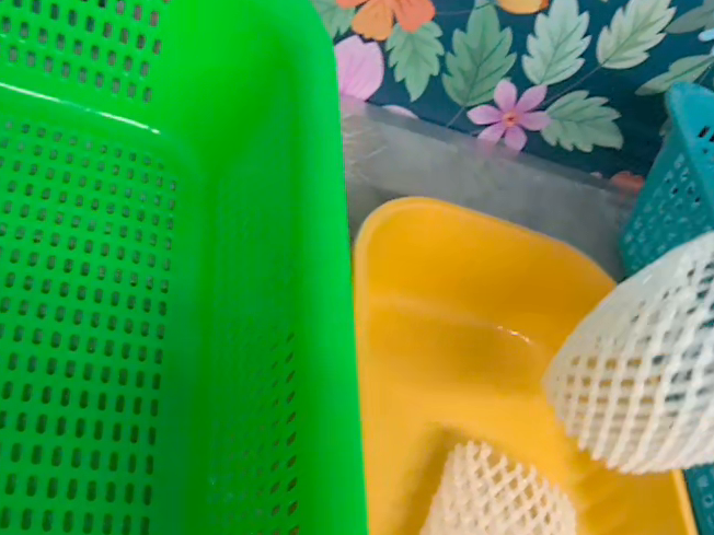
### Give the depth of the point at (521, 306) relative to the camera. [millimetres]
403

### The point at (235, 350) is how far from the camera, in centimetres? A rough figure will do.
30

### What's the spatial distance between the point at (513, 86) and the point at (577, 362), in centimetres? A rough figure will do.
30

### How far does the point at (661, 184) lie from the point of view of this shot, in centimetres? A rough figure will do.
46

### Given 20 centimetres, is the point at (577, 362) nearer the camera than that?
No.

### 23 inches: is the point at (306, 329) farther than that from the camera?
No.

